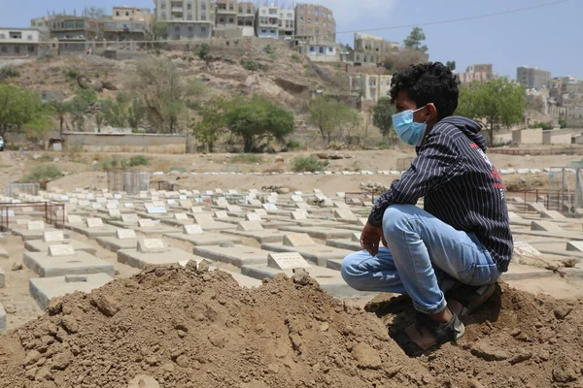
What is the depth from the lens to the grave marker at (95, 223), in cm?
1182.8
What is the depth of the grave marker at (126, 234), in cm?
1005.5
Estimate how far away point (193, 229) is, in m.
10.375
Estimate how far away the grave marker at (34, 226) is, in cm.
1143.0
